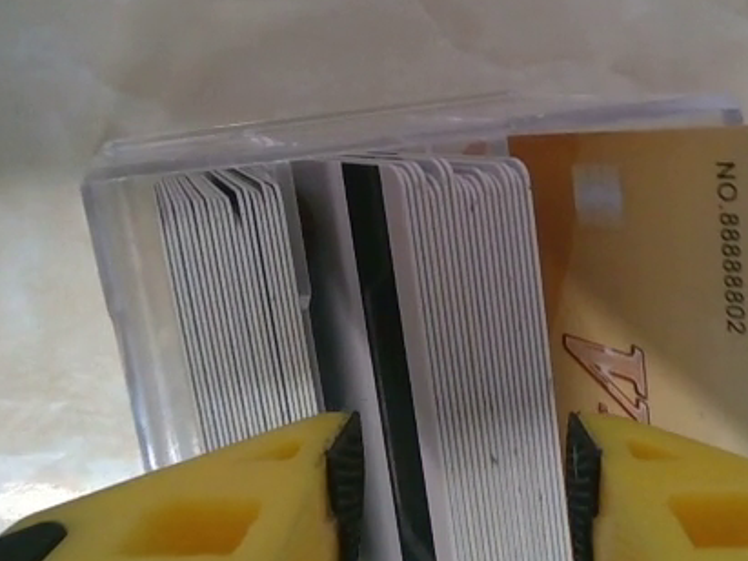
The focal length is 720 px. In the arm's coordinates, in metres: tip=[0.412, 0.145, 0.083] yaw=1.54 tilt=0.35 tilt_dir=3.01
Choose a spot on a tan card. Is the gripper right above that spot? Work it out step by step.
Tan card: pixel (663, 223)
Spot straight below the gripper: (464, 417)
Offset right in the picture ≈ 0.030 m
Offset up in the picture ≈ 0.027 m
Picture right, in the arm's axes = (cos(yaw), sin(yaw)) = (cos(1.54), sin(1.54)) = (0.031, 1.000)
Picture up, in the arm's axes = (-sin(yaw), cos(yaw)) = (-1.000, 0.031)
Move = offset right × picture right + offset up × picture up = 0.030 × (0.031, 1.000) + 0.027 × (-1.000, 0.031) = (-0.026, 0.031) m
New position = tip + move = (0.412, 0.145) + (-0.026, 0.031) = (0.386, 0.176) m
Length of the move = √((-0.026)² + 0.031²) = 0.040 m
Lined up (within 0.02 m)? 0.040 ≥ 0.02, so no
